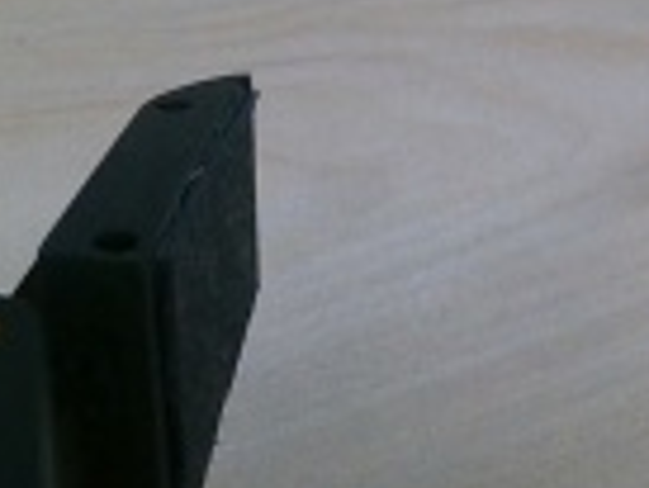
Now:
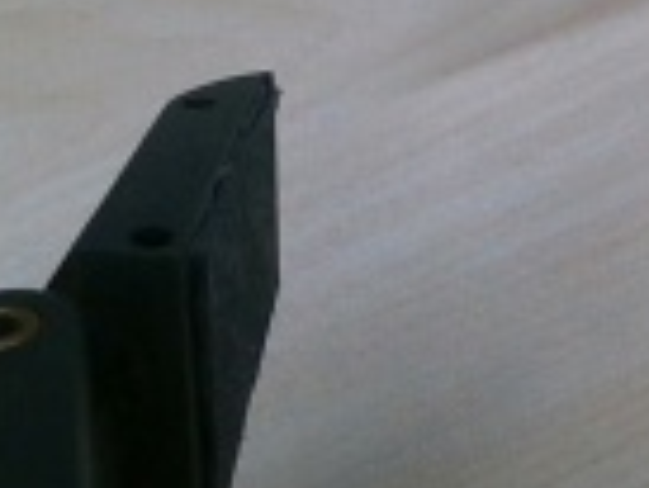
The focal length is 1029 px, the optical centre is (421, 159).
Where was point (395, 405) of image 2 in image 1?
out of view
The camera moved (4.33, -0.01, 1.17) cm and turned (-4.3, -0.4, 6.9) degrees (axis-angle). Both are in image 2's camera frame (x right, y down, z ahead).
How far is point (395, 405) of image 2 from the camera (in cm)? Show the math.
In image 1: out of view, so can't triangulate
Depth ≈ 13.8 cm
